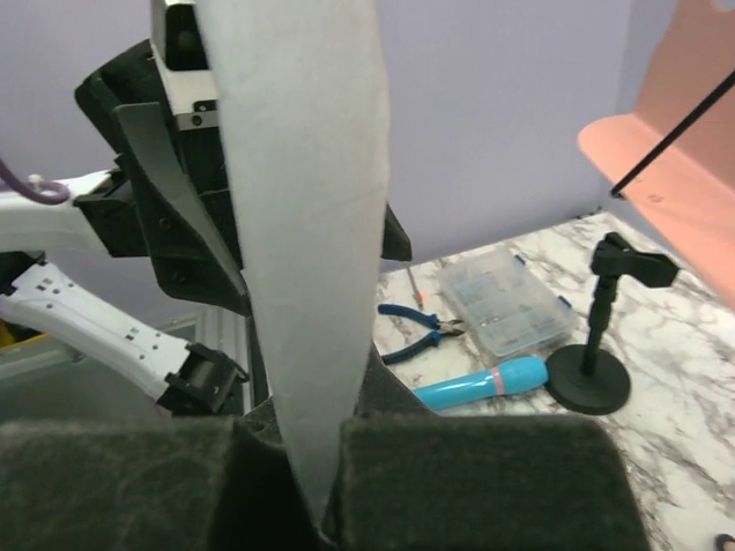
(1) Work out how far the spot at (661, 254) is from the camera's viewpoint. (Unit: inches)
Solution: 17.7 inches
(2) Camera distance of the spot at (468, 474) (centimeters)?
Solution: 3.1 centimeters
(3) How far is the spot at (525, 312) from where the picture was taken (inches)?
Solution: 26.3 inches
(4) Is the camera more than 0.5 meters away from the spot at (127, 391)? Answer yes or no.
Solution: yes
